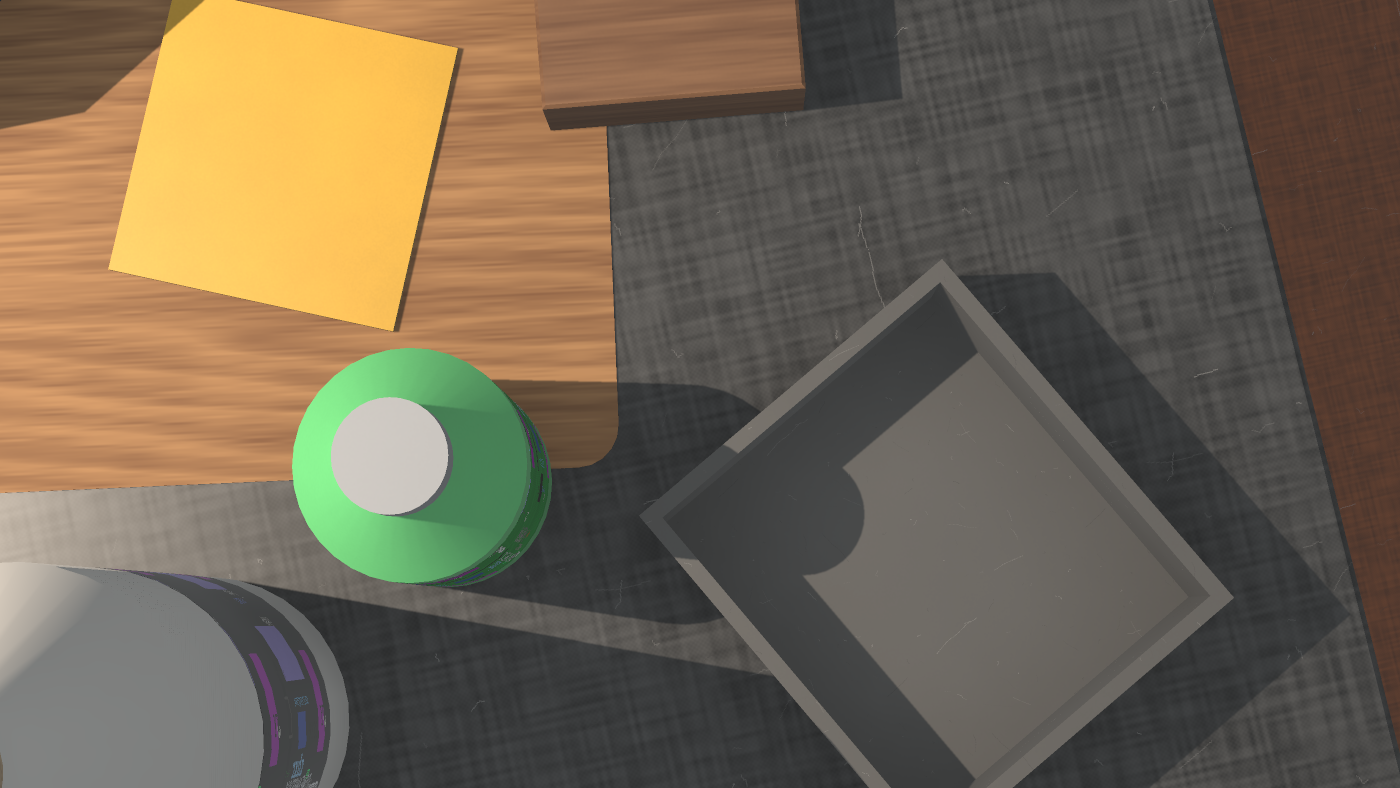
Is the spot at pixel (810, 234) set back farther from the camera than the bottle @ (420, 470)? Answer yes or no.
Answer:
yes
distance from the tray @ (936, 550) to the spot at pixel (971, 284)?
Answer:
Estimated: 0.082 m.
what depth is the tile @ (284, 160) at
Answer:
That's 0.879 m.
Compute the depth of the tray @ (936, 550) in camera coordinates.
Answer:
That's 0.867 m.
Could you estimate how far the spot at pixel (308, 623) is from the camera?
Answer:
Maybe 0.866 m.
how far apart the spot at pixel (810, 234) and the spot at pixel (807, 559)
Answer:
Around 0.100 m.
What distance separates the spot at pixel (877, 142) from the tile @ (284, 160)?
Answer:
Approximately 0.182 m.
